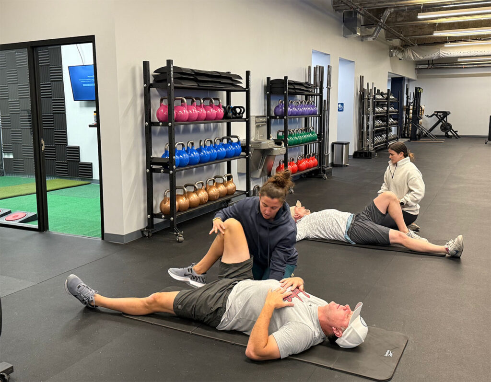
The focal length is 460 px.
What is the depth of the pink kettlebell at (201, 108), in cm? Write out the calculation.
Endpoints: (200, 98), (202, 121)
Real span ≈ 27.0 cm
Span in pixels = √((202 − 200)² + (121 − 98)²) = 23 px
Distance = focal length × real span / span in pixels = 460 × 27.0 / 23 = 540.0 cm
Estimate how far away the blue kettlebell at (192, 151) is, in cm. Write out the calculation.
Endpoints: (190, 141), (195, 165)
Real span ≈ 27.9 cm
Span in pixels = √((195 − 190)² + (165 − 141)²) = 25 px
Distance = focal length × real span / span in pixels = 460 × 27.9 / 25 = 513.4 cm
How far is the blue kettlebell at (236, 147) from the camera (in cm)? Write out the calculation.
Endpoints: (235, 135), (238, 156)
Real span ≈ 28.1 cm
Span in pixels = √((238 − 235)² + (156 − 135)²) = 21 px
Distance = focal length × real span / span in pixels = 460 × 28.1 / 21 = 615.5 cm
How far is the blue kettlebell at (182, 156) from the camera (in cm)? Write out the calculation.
Endpoints: (178, 142), (185, 166)
Real span ≈ 27.8 cm
Span in pixels = √((185 − 178)² + (166 − 142)²) = 25 px
Distance = focal length × real span / span in pixels = 460 × 27.8 / 25 = 511.5 cm
